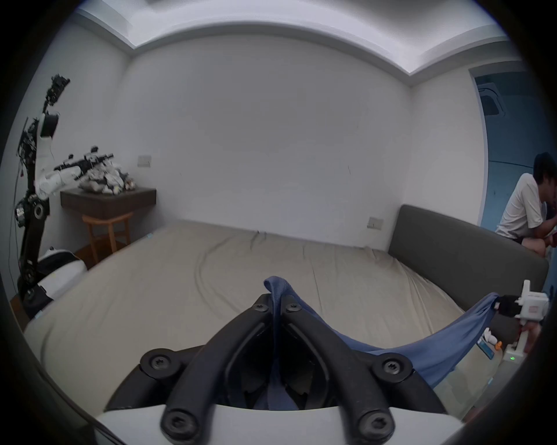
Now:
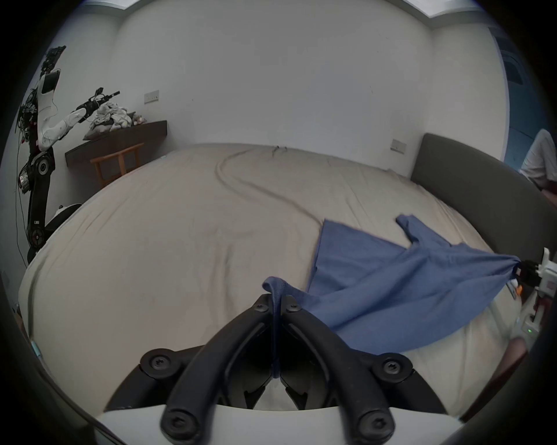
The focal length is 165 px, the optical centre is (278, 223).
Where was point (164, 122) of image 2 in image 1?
[154, 192]
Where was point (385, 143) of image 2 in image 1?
[362, 222]
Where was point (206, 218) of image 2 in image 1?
[186, 336]
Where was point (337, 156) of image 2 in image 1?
[315, 240]
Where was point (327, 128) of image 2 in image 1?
[305, 214]
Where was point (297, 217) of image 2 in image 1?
hidden
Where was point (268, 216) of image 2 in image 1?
hidden
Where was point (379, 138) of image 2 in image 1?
[355, 218]
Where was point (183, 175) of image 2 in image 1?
[166, 272]
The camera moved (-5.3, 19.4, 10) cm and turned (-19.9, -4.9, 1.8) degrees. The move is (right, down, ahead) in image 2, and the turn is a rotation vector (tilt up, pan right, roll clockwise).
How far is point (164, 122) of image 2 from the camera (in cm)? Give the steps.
In image 1: (154, 192)
Lens distortion: too large to triangulate
Depth by eye ≈ 98.5 cm
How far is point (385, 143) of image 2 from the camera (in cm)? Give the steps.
In image 1: (362, 222)
Lens distortion: too large to triangulate
Depth by eye ≈ 110.2 cm
